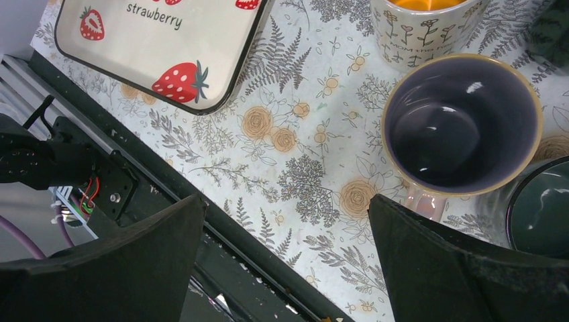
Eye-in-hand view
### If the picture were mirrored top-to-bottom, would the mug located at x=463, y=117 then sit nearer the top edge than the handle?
no

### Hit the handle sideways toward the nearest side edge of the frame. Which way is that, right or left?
right

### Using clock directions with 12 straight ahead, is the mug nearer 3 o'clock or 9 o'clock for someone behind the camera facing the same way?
3 o'clock

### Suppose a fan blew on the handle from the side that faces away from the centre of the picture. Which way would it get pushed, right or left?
left

